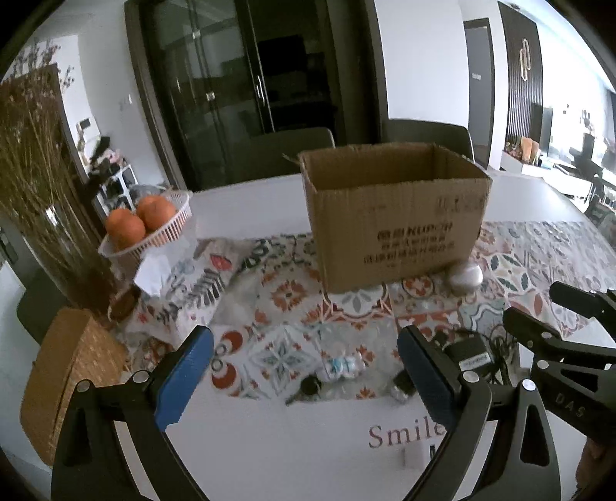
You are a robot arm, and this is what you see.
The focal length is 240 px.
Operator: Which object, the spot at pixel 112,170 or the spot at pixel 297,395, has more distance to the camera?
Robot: spot at pixel 112,170
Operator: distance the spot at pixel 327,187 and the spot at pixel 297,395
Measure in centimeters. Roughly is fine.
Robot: 30
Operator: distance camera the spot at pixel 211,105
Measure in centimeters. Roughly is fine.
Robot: 124
